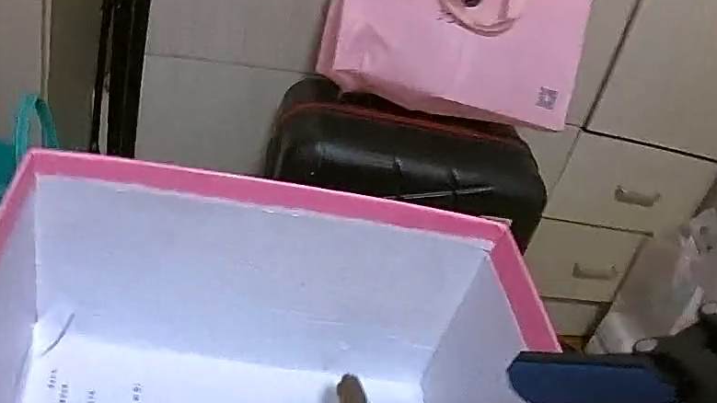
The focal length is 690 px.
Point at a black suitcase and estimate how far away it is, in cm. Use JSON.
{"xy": [360, 143], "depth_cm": 82.5}
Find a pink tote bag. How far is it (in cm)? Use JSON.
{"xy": [456, 9], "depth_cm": 79.2}
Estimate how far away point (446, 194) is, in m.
0.841
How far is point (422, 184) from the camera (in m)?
0.833
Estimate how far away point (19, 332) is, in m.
0.275
